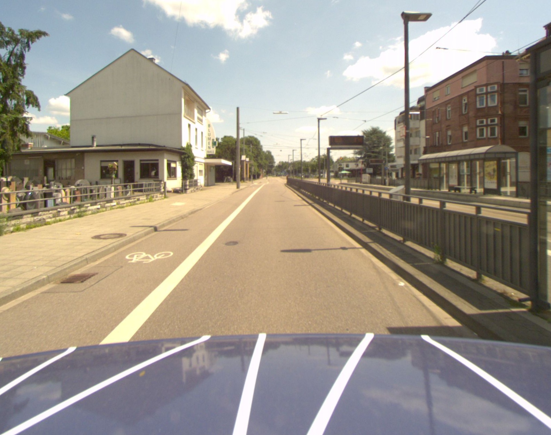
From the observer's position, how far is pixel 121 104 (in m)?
29.7

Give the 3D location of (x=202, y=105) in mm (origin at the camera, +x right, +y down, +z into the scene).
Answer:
(-8727, -13297, 35826)

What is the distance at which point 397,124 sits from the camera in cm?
5467

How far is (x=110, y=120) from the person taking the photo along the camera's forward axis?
30.1 m

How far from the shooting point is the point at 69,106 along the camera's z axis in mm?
30653

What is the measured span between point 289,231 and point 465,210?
11.0 metres

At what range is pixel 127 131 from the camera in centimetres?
2984

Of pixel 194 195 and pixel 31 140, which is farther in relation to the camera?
pixel 194 195

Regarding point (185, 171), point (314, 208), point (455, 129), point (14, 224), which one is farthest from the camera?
point (455, 129)

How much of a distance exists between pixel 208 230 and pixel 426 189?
82.0 ft

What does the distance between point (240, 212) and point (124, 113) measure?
2290cm

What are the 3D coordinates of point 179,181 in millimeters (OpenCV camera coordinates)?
(-8685, -3288, 27764)

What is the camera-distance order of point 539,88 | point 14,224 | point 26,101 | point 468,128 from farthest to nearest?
point 468,128
point 26,101
point 14,224
point 539,88

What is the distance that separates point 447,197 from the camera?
21.5 m

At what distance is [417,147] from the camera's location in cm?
5198

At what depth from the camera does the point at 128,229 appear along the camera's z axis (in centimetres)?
944

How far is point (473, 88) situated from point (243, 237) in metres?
39.8

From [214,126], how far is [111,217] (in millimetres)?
29440

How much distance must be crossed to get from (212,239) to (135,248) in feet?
6.18

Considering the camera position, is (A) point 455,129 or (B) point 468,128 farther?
(A) point 455,129

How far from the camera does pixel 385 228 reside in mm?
7498

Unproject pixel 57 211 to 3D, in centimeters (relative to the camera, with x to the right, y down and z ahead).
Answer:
(-671, -20, 952)
